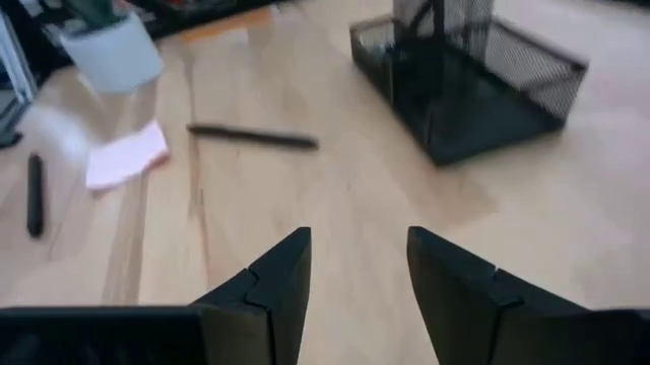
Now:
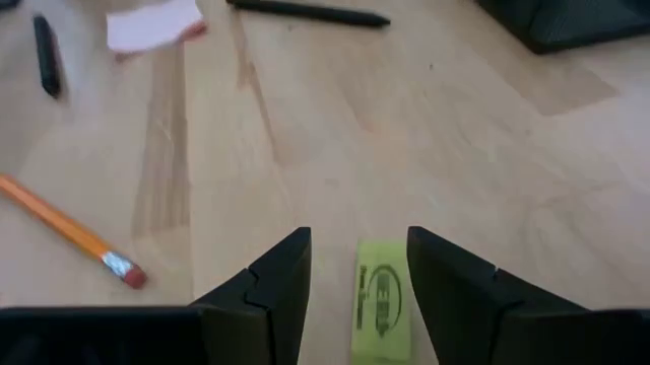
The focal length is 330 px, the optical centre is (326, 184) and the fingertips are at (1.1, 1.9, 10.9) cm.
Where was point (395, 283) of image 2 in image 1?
out of view
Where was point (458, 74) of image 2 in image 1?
[370, 193]
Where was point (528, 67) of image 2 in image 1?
[430, 180]
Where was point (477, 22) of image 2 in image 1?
[393, 139]
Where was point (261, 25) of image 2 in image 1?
[215, 152]
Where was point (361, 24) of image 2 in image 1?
[296, 147]
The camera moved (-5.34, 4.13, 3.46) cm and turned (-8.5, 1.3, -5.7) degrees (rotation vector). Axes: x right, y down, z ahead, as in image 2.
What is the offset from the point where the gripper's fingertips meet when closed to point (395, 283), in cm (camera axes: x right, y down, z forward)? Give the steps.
Match in image 1: out of view, so can't triangulate
Estimated depth ≈ 12.4 cm
Right of the camera = (x - centre x) × depth / focal length = (395 - 326) × 12.4 / 330 = 2.6 cm
Down from the camera = (y - centre y) × depth / focal length = (283 - 184) × 12.4 / 330 = 3.7 cm
Offset = (right, down, depth) - fingertips = (2.6, 3.7, 12.4) - (1.1, 1.9, 10.9) = (1.5, 1.8, 1.5) cm
Between the fingers? no
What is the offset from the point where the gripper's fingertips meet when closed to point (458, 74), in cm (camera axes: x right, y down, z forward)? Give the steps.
Match in image 1: (370, 193)
Lens distortion: small
With the camera's turn undone = (370, 193) rotated by (8.5, -1.3, 5.7) degrees = (364, 148)
Shift in x = 364 - 458 = -94 px
Pixels from centre = 364 - 326 = 38 px
Depth = (focal length × move right - pixels from centre × move ahead) / shift = (330 × (-5.34) - 38 × 3.46) / (-94) = (-1762.2 - 131.48) / (-94) = -1893.68 / (-94) = 20.1 cm
Right of the camera = (x - centre x) × depth / focal length = (458 - 326) × 20.1 / 330 = 8.0 cm
Down from the camera = (y - centre y) × depth / focal length = (74 - 184) × 20.1 / 330 = -6.7 cm
Offset = (right, down, depth) - fingertips = (8.0, -6.7, 20.1) - (1.1, 1.9, 10.9) = (6.9, -8.6, 9.2) cm
Between the fingers? no
